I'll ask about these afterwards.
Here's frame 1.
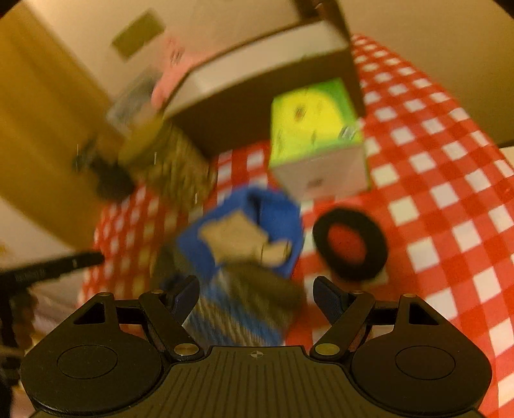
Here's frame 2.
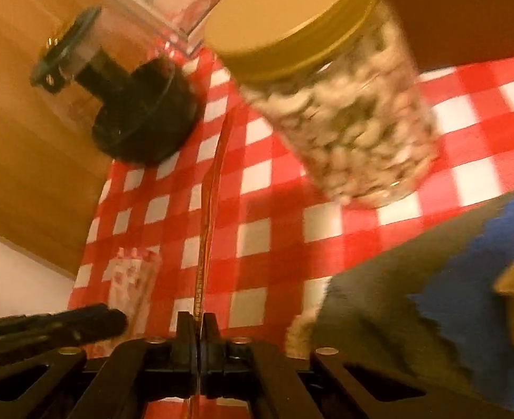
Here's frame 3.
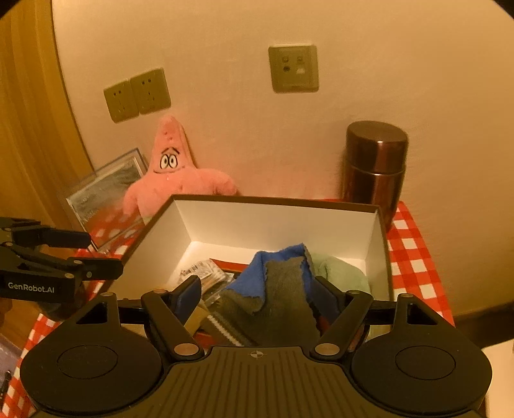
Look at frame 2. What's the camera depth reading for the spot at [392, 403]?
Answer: 0.066 m or so.
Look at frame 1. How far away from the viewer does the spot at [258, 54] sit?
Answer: Looks like 0.446 m.
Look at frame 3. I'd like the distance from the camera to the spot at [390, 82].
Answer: I'd estimate 0.341 m.
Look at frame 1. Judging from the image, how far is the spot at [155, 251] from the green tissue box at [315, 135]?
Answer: Looks like 0.301 m.
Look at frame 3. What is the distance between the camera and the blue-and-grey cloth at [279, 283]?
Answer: The camera is 0.310 m from the blue-and-grey cloth at [279, 283].
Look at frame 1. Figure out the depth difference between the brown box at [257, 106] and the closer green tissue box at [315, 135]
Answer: Depth difference is 0.100 m.
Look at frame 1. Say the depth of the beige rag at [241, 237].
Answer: Estimated at 0.250 m.
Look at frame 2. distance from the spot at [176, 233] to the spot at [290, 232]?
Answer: Just about 0.114 m.
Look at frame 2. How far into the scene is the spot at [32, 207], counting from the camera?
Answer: I'd say 0.378 m.
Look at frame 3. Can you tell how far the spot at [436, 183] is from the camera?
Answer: Somewhere near 0.447 m.
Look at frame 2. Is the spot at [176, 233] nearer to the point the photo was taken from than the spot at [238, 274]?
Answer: no
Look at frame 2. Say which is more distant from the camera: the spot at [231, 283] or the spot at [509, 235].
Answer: the spot at [231, 283]
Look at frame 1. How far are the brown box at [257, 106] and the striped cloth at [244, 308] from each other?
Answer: Roughly 0.268 m in a straight line.
